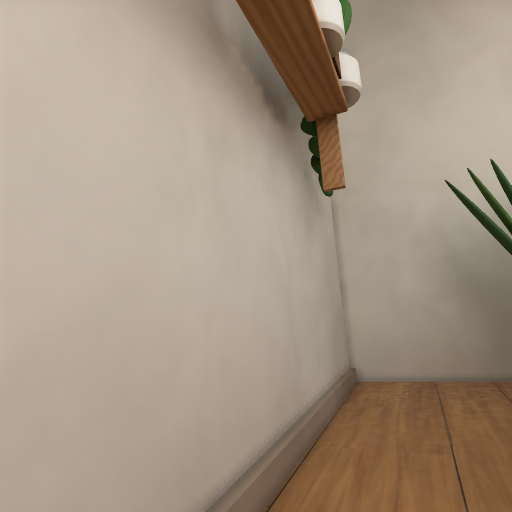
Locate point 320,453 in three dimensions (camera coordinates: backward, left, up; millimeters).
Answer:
(-1172, -205, -628)

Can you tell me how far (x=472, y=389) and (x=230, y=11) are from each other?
197.8 cm

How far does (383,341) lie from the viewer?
87.27 inches

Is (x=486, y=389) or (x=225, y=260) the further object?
(x=486, y=389)

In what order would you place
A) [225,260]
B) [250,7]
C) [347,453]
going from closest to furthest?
[225,260], [250,7], [347,453]

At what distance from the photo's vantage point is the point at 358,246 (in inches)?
92.10

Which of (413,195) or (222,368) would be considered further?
(413,195)

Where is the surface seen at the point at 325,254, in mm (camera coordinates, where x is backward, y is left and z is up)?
(-2069, -390, 8)

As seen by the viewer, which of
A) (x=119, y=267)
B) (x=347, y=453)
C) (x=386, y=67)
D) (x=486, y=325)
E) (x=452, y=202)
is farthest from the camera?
(x=386, y=67)

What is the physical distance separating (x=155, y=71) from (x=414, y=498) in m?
1.11

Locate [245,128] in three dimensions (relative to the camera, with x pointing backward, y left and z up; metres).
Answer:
(-1.183, 0.034, 0.409)

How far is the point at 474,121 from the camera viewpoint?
2.16m

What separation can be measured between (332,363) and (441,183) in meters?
1.25

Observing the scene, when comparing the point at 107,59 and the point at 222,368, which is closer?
the point at 107,59

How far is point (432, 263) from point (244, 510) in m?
1.81

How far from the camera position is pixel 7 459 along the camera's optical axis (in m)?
0.40

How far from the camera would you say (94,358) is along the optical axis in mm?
522

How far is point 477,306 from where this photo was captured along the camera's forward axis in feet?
6.71

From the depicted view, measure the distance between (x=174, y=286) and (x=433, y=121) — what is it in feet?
7.08

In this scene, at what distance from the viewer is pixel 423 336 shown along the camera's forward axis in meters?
2.13

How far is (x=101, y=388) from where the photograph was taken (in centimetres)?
52.6

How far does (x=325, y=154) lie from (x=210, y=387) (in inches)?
44.95

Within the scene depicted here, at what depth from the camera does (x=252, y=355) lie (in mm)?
1007
